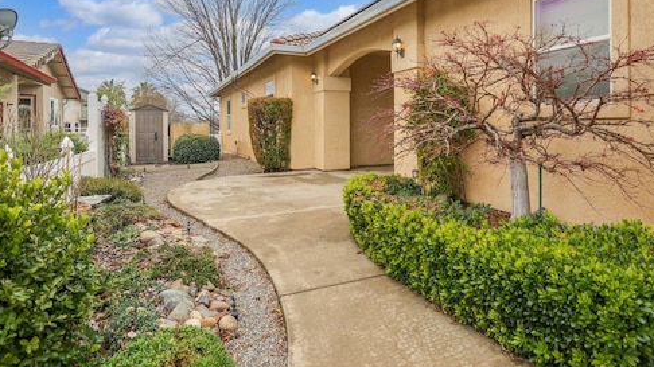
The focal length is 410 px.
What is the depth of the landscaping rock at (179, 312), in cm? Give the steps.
Endpoints: (186, 300), (177, 322)
Physical size ≈ 18.7 cm
Apparent size = sqrt((186 - 177)^2 + (322 - 300)^2) = 24 px
Distance = focal length * physical size / apparent size = 410 * 18.7 / 24 = 319.5 cm
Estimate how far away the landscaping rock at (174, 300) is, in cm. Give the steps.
Endpoints: (161, 302), (193, 299)
Physical size ≈ 26.4 cm
Apparent size = sqrt((193 - 161)^2 + (302 - 299)^2) = 32 px
Distance = focal length * physical size / apparent size = 410 * 26.4 / 32 = 338.2 cm
